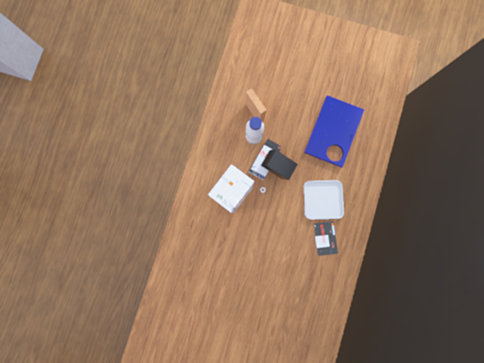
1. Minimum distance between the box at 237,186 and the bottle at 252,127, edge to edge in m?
0.10 m
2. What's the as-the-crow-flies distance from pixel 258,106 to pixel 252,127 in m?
0.08 m
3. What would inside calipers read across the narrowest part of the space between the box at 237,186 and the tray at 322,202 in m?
0.14 m
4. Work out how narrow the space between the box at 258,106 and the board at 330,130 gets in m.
0.13 m
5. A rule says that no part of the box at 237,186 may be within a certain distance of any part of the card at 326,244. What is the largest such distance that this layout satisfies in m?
0.19 m
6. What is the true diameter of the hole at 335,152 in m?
0.05 m
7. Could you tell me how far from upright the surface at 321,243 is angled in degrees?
90°
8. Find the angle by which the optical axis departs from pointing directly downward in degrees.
6°
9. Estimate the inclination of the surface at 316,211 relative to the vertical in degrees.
90°
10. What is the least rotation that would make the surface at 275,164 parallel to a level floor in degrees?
20°
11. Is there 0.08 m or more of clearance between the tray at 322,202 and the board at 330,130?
no
